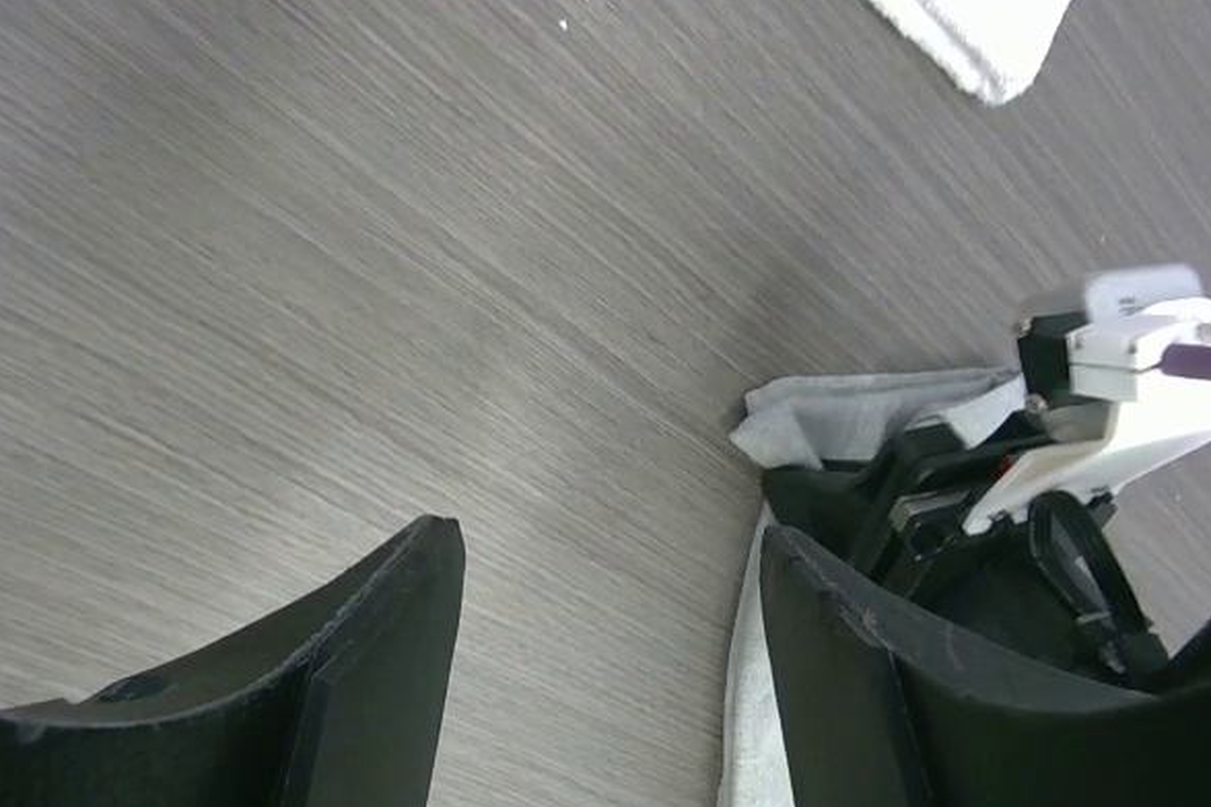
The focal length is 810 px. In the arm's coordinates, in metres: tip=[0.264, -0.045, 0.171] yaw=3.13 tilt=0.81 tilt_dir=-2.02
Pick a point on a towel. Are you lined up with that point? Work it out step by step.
Towel: at (983, 7)
Going straight down, the gripper lands at: (431, 428)
Error right in the image ≈ 0.227 m
Error up in the image ≈ 0.169 m
Image right, in the arm's axes = (cos(yaw), sin(yaw)) = (cos(3.13), sin(3.13)) = (-1.000, 0.012)
Image up, in the arm's axes = (-sin(yaw), cos(yaw)) = (-0.012, -1.000)
Move = error right · image right + error up · image up = 0.227 · (-1.000, 0.012) + 0.169 · (-0.012, -1.000) = (-0.229, -0.166) m
Goal = tip + move = (0.264, -0.045) + (-0.229, -0.166) = (0.035, -0.211) m
Length of the move = √((-0.229)² + (-0.166)²) = 0.283 m
Lined up (within 0.02 m)? 0.283 ≥ 0.02, so no
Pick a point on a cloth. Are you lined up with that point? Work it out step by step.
Cloth: at (804, 418)
Going straight down, the gripper lands at: (431, 428)
Error right in the image ≈ 0.161 m
Error up in the image ≈ -0.004 m
Image right, in the arm's axes = (cos(yaw), sin(yaw)) = (cos(3.13), sin(3.13)) = (-1.000, 0.012)
Image up, in the arm's axes = (-sin(yaw), cos(yaw)) = (-0.012, -1.000)
Move = error right · image right + error up · image up = 0.161 · (-1.000, 0.012) + (-0.004) · (-0.012, -1.000) = (-0.161, 0.006) m
Goal = tip + move = (0.264, -0.045) + (-0.161, 0.006) = (0.103, -0.039) m
Length of the move = √((-0.161)² + 0.006²) = 0.161 m
Lined up (within 0.02 m)? 0.161 ≥ 0.02, so no
